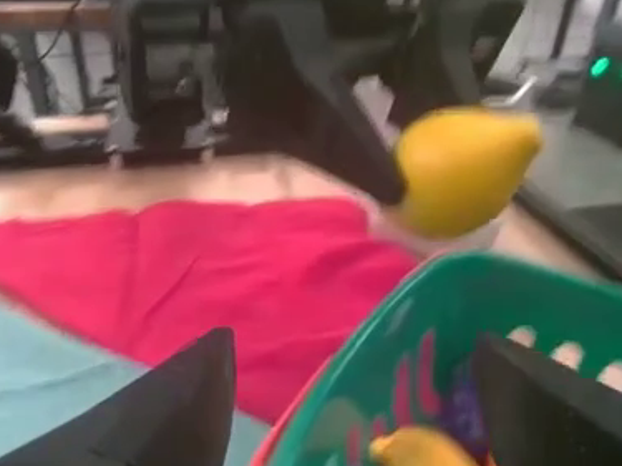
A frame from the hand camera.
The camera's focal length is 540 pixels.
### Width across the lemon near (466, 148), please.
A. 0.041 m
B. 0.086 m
A

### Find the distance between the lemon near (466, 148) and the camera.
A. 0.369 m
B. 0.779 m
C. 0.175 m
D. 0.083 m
C

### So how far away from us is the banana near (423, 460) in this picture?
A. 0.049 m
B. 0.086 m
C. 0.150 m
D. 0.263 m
D

